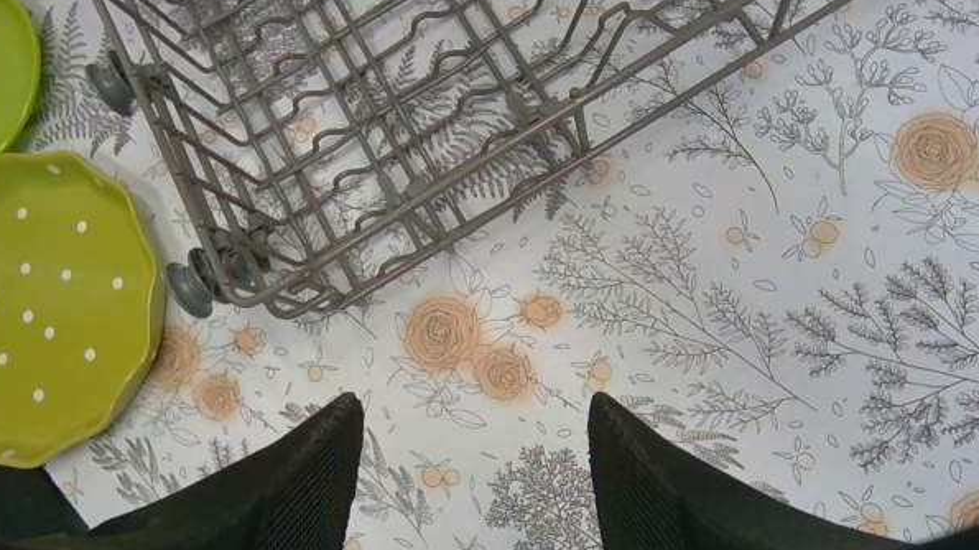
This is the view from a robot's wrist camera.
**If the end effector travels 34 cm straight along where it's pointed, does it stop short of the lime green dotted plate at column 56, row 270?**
No.

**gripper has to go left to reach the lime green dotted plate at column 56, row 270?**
Yes.

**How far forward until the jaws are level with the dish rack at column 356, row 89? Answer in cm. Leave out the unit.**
27.1

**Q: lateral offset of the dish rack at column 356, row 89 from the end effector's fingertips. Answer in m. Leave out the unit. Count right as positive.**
-0.073

